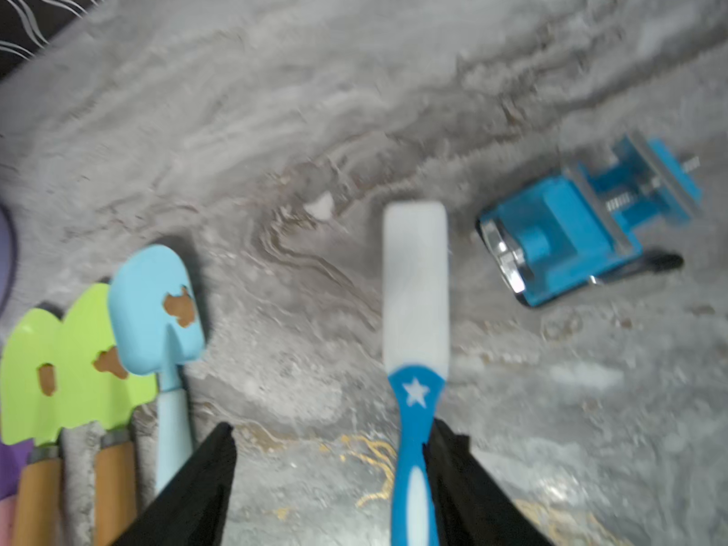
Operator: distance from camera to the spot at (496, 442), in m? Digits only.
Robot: 0.18
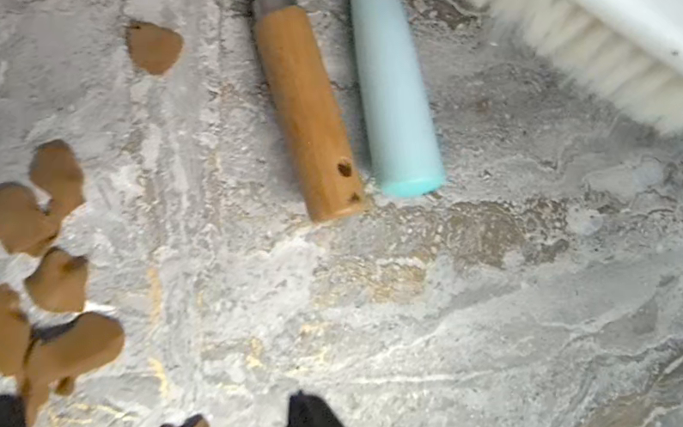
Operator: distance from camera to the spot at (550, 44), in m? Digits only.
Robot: 0.17
